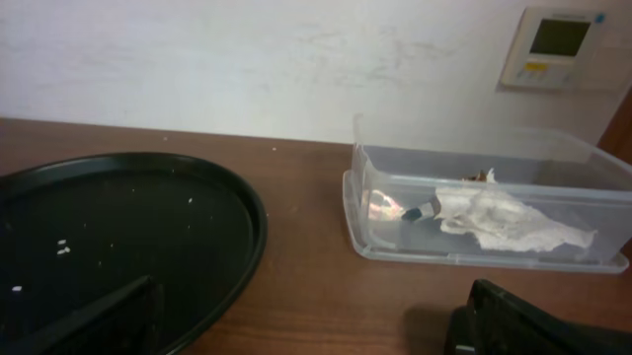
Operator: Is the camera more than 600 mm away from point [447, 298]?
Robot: no
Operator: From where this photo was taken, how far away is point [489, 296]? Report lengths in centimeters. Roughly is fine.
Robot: 8 cm
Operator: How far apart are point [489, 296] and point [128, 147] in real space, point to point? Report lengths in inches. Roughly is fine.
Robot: 23 in
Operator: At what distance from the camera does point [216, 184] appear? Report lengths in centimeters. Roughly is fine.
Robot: 45 cm
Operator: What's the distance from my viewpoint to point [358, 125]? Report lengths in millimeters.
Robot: 433 mm
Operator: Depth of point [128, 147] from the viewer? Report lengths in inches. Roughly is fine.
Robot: 21 in
